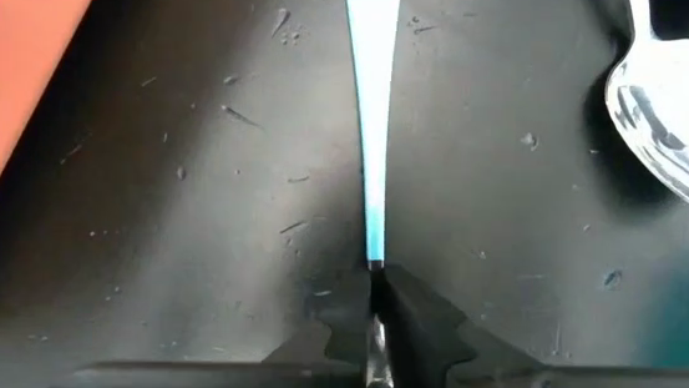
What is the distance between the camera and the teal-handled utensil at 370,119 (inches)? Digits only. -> 4.7
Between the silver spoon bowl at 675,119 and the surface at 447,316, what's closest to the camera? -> surface at 447,316
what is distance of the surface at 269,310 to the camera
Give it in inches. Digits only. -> 4.5
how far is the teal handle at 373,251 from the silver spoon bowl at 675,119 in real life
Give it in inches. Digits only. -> 3.5
